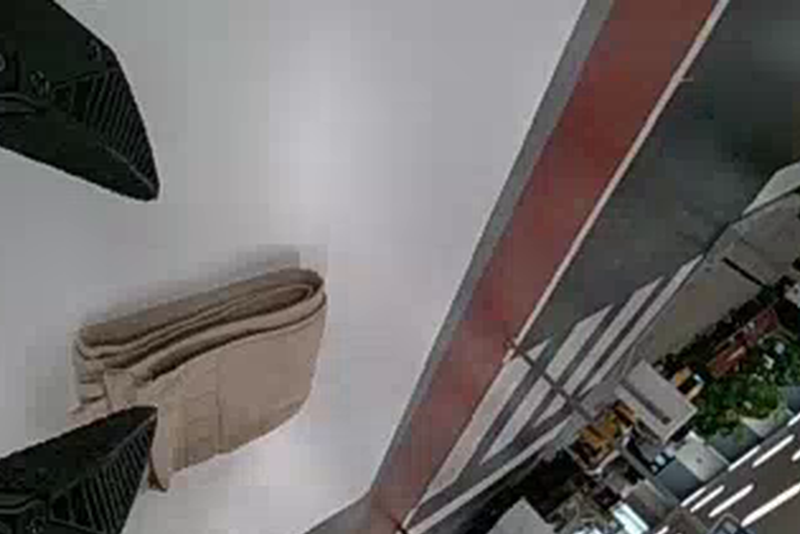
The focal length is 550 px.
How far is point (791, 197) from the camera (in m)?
6.526
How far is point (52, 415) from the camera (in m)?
0.409
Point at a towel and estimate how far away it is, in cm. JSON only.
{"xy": [247, 382], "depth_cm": 48.5}
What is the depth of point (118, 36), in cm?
26.5
